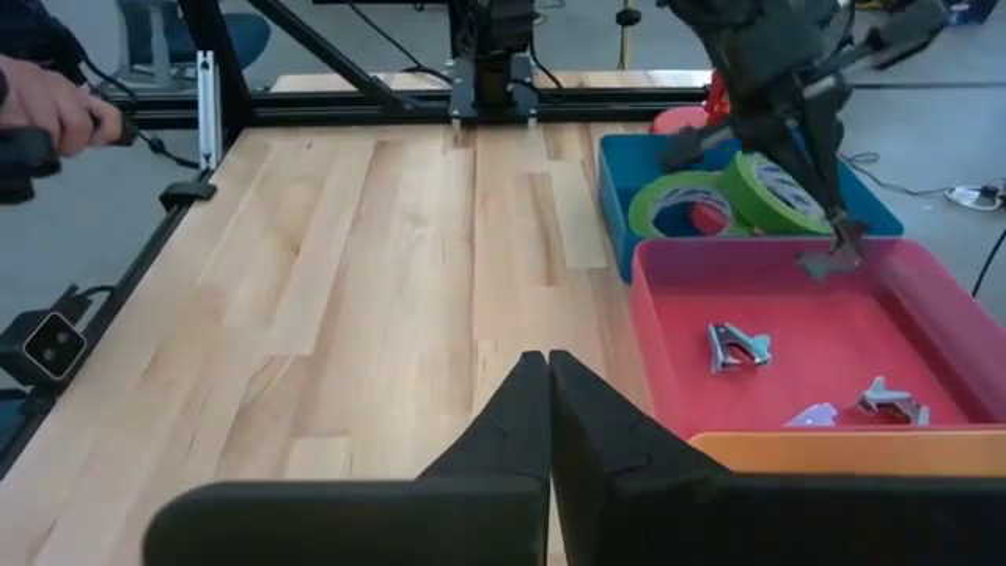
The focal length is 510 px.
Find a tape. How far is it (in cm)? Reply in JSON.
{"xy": [771, 198], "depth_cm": 46.8}
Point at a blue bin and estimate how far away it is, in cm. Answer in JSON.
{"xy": [626, 164], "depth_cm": 58.4}
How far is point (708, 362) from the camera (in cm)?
43.1
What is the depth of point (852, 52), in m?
0.323
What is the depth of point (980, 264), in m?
1.777
